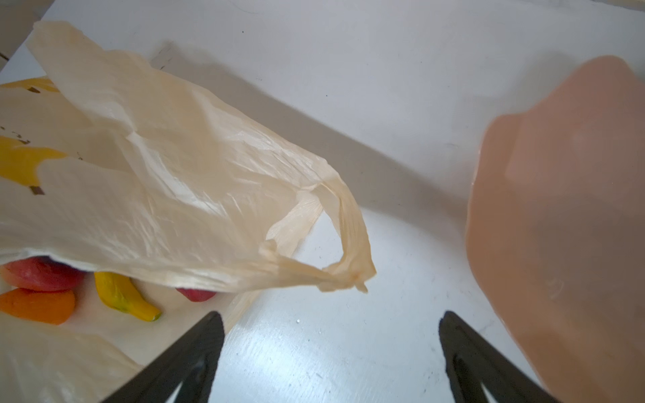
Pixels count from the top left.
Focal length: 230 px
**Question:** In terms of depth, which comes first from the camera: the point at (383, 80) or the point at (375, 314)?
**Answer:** The point at (375, 314).

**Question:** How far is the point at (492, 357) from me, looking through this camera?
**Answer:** About 0.066 m.

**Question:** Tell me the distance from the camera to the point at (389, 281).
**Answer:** About 0.226 m.

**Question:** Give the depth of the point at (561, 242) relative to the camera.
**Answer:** About 0.204 m.

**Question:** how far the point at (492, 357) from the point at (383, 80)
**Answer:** About 0.276 m.

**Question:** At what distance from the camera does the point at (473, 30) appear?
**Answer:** About 0.273 m.

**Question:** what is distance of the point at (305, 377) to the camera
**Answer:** About 0.219 m.

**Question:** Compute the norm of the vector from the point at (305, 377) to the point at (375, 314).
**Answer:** About 0.089 m.

